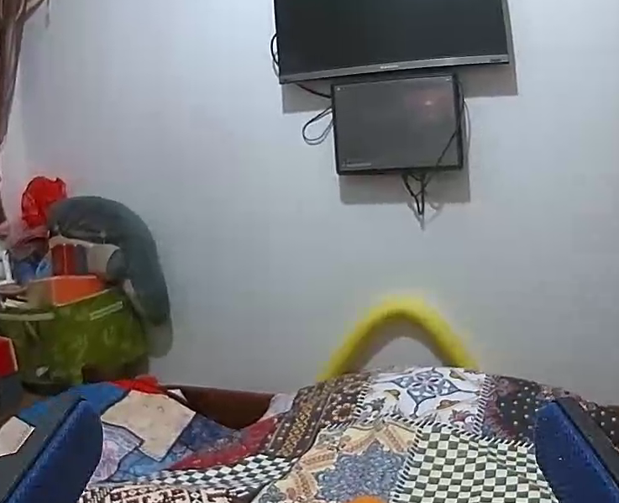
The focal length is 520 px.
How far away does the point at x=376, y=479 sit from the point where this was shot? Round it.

0.6 m.

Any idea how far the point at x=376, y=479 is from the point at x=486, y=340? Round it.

1.1 m.

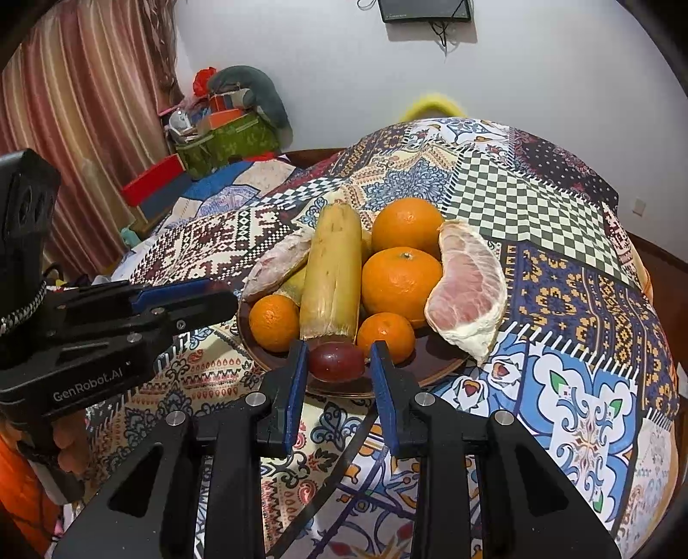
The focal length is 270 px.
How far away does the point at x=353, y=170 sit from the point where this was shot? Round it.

0.4 m.

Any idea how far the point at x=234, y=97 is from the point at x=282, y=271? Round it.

1.6 m.

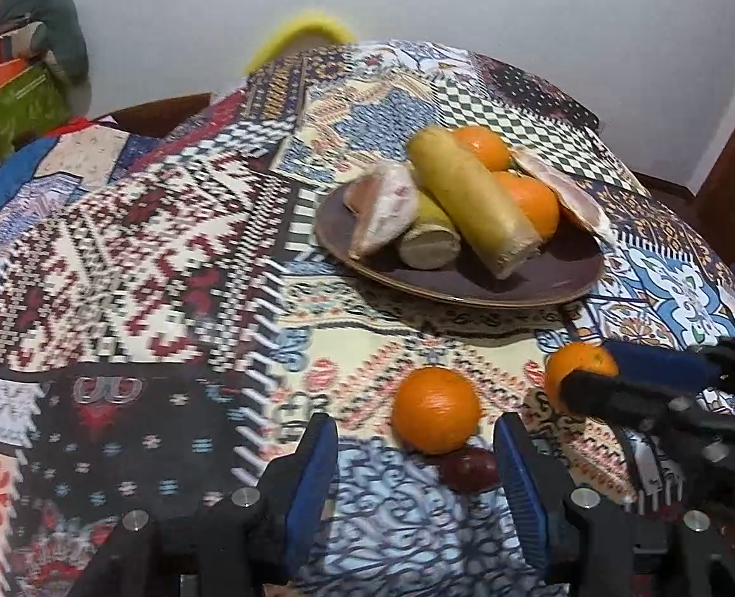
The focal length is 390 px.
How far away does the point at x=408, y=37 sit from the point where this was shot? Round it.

1.2 m.

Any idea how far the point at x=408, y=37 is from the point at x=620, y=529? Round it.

1.5 m.

